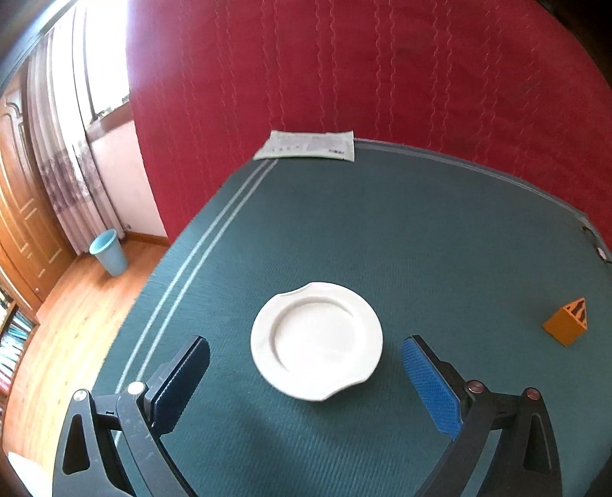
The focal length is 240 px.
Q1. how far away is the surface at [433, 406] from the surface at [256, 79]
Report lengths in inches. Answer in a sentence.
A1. I get 19.8 inches.

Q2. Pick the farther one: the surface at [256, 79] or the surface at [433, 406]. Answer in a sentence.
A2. The surface at [256, 79] is the farther one.

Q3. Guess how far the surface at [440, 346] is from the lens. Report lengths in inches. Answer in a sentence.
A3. It's about 5.0 inches away.

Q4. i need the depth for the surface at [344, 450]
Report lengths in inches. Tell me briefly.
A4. About 3.6 inches from the camera.

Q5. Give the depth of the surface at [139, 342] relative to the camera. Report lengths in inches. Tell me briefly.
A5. Around 5.3 inches.

